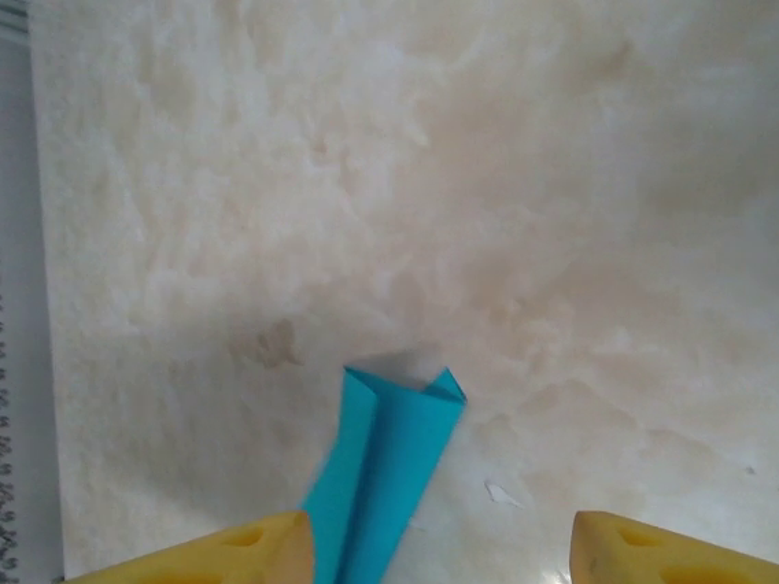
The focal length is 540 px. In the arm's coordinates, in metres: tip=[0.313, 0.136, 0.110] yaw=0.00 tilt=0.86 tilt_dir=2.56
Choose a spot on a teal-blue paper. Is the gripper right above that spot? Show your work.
Teal-blue paper: at (394, 428)
Going straight down, the gripper lands at: (660, 445)
Error right in the picture ≈ -0.116 m
Error up in the picture ≈ -0.009 m, after correcting for the viewing angle (in raw pixels, the point is above the landing spot)
Picture right, in the arm's axes = (cos(yaw), sin(yaw)) = (cos(0.00), sin(0.00)) = (1.000, 0.000)
Picture up, in the arm's axes = (-sin(yaw), cos(yaw)) = (0.000, 1.000)
Move = error right × picture right + error up × picture up = -0.116 × (1.000, 0.000) + (-0.009) × (0.000, 1.000) = (-0.116, -0.009) m
Target = tip + move = (0.313, 0.136) + (-0.116, -0.009) = (0.197, 0.127) m
Length of the move = √((-0.116)² + (-0.009)²) = 0.116 m
Lined up (within 0.02 m)? 0.116 ≥ 0.02, so no
